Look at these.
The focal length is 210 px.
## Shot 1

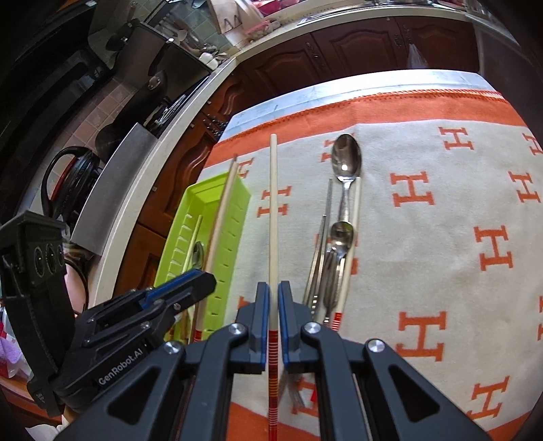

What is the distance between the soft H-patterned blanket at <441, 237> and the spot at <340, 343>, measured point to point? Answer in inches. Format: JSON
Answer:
{"estimate_in": 6.3}
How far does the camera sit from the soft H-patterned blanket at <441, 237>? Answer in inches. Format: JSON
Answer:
{"estimate_in": 5.9}
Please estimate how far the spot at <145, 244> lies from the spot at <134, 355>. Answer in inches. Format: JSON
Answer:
{"estimate_in": 16.7}
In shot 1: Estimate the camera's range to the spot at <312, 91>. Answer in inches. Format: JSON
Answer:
{"estimate_in": 14.7}
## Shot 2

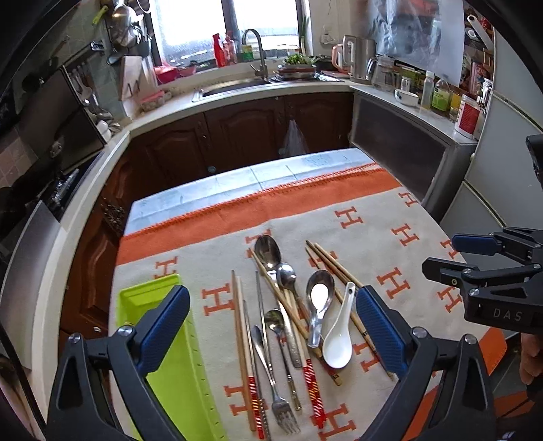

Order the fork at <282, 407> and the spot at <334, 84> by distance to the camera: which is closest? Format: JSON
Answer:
{"estimate": "fork at <282, 407>"}
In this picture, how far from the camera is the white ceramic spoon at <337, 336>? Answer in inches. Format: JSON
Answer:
{"estimate_in": 9.3}
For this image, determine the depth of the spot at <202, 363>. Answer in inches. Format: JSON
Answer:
{"estimate_in": 8.9}
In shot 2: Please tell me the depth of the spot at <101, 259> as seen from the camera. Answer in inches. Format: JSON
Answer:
{"estimate_in": 16.9}
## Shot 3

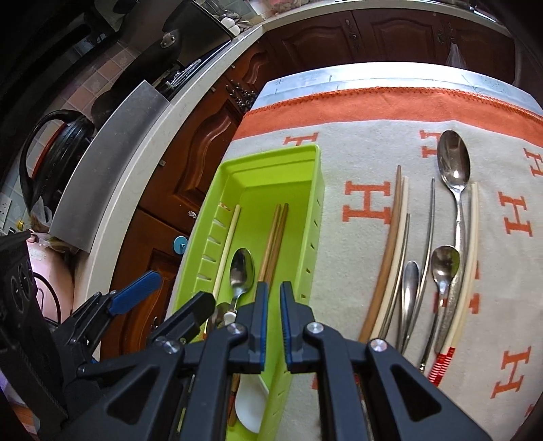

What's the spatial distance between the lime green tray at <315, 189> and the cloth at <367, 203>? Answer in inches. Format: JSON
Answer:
{"estimate_in": 2.3}
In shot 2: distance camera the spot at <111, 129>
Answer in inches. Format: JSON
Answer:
{"estimate_in": 27.2}
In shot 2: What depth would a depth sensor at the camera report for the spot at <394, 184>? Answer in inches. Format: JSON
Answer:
{"estimate_in": 16.9}
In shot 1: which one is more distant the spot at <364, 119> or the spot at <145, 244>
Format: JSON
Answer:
{"estimate": "spot at <145, 244>"}
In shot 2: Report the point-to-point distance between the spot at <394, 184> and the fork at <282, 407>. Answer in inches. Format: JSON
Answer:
{"estimate_in": 19.5}
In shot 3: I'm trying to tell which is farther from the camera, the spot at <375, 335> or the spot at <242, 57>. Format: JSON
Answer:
{"estimate": "spot at <242, 57>"}
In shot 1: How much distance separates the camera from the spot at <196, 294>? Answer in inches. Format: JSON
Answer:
{"estimate_in": 5.7}
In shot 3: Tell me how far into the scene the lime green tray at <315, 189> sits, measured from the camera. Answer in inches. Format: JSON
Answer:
{"estimate_in": 6.2}
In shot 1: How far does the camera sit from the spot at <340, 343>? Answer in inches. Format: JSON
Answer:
{"estimate_in": 2.7}
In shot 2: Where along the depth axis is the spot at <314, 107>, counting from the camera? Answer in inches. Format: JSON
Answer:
{"estimate_in": 34.5}
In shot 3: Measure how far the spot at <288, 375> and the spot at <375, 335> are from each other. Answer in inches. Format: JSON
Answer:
{"estimate_in": 2.9}
